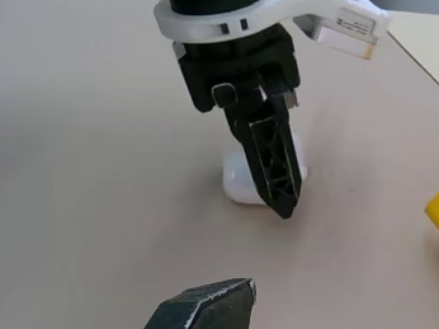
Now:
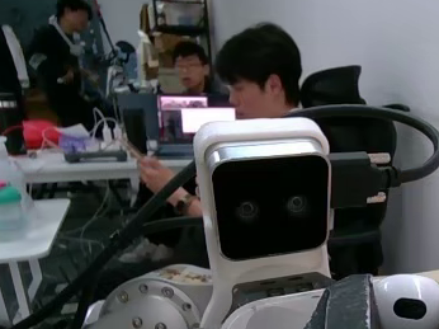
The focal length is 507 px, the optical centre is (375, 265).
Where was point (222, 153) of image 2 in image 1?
out of view
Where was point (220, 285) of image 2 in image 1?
out of view
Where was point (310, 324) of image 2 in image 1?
on the gripper
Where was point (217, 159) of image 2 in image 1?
out of view
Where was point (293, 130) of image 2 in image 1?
out of view
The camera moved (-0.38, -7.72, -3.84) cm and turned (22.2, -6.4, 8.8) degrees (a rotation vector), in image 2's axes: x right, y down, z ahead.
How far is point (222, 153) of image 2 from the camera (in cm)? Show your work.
In image 1: out of view, so can't triangulate
Estimated depth: about 16.1 cm
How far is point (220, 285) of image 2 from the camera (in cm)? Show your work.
In image 1: out of view, so can't triangulate
Estimated depth: about 18.4 cm
